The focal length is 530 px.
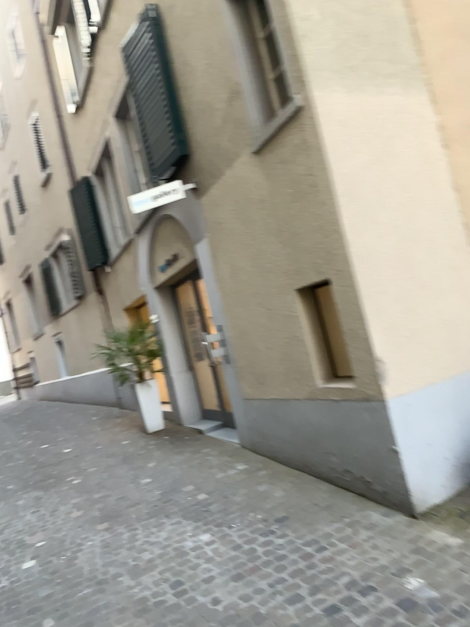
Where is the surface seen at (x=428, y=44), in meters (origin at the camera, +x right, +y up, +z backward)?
(1.38, 1.91, -3.77)

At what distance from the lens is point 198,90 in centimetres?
485

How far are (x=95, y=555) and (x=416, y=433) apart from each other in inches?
88.6

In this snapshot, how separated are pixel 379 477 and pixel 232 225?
2457 mm

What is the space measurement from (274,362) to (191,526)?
4.81 feet

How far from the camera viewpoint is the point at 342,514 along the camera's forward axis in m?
3.40

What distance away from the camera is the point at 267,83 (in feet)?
13.4

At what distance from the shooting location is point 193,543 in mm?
3398

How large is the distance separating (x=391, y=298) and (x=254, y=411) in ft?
6.80

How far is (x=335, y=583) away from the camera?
2.64m

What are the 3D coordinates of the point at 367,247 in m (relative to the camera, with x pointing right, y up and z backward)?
(0.83, 0.41, -3.33)

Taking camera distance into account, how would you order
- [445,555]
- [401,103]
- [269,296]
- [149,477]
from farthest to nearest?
[149,477]
[269,296]
[401,103]
[445,555]

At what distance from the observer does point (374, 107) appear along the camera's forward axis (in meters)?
3.55

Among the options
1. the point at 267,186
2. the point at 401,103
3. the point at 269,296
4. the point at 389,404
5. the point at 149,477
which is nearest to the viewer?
the point at 389,404

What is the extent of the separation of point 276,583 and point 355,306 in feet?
5.39

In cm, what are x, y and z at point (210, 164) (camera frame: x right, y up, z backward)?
(-24, 137, -489)

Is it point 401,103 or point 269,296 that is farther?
point 269,296

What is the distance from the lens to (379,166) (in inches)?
137

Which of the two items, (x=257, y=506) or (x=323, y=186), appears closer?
(x=323, y=186)

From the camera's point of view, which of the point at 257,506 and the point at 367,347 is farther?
the point at 257,506

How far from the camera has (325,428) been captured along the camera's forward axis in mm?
3932

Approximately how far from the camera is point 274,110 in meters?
3.99

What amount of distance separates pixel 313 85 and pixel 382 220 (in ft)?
3.16
